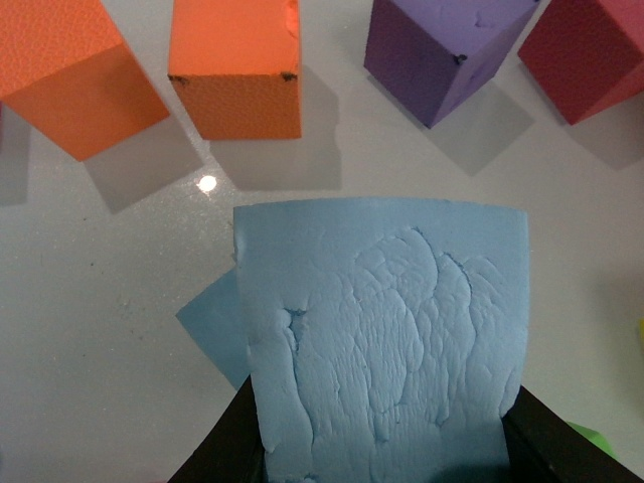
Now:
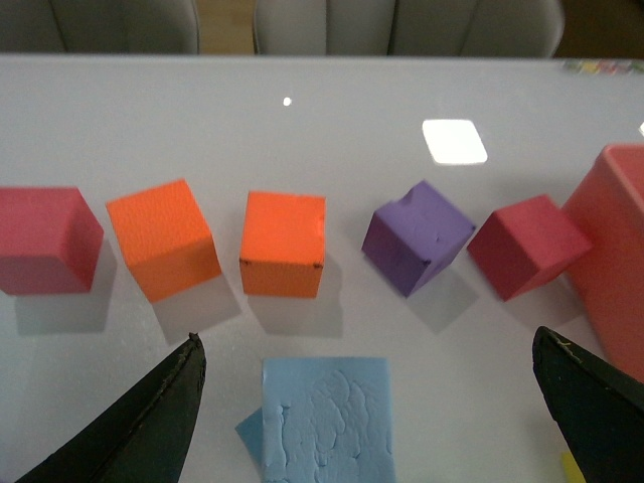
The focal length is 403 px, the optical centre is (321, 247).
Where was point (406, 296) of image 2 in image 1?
[428, 126]
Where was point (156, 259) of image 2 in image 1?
[45, 85]
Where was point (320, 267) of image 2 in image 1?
[292, 78]
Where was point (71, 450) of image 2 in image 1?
on the gripper
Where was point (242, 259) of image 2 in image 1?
[171, 75]
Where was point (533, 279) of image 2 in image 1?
[623, 83]
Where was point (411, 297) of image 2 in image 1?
[435, 127]
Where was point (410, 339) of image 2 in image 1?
[434, 185]
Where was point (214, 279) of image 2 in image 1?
[163, 123]
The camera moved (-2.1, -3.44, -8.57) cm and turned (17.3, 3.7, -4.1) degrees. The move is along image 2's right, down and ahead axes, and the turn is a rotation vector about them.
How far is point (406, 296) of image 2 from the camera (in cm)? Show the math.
In image 1: (428, 126)
Lens distortion: small
Without the rotation = (428, 126) rotated by (-17.3, -3.7, 4.1) degrees = (400, 258)
Disparity in y = 258 - 296 = -38 px
Pixels from centre = 258 - 247 = 11 px
Depth = (focal length · move down - pixels from centre · move ahead) / disparity = (403 · (-3.44) - 11 · (-8.57)) / (-38) = (-1386.32 - (-94.27)) / (-38) = -1292.05 / (-38) = 34.0 cm
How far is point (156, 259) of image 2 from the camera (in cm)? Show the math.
In image 1: (45, 85)
Lens distortion: small
Without the rotation = (45, 85) rotated by (-17.3, -3.7, 4.1) degrees = (37, 191)
Disparity in x = 37 - 156 = -119 px
Pixels from centre = 37 - 321 = -284 px
Depth = (focal length · move right - pixels from centre · move ahead) / disparity = (403 · (-2.1) - (-284) · (-8.57)) / (-119) = (-846.3 - 2433.88) / (-119) = -3280.18 / (-119) = 27.6 cm
